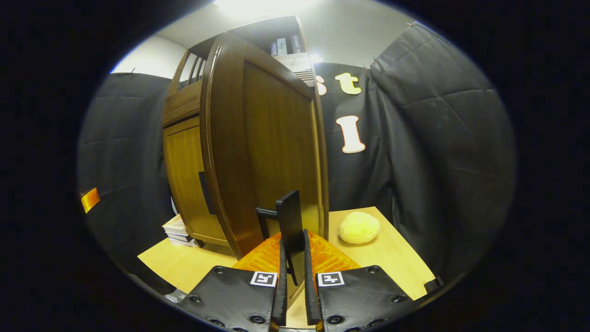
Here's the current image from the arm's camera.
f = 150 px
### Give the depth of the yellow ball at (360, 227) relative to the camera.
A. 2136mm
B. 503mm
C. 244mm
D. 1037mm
B

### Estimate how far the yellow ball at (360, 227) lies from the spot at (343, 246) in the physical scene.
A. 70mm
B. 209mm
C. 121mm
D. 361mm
C

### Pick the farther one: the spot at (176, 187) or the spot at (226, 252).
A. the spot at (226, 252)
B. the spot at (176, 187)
A

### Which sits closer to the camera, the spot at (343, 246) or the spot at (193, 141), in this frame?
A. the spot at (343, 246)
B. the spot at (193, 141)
B

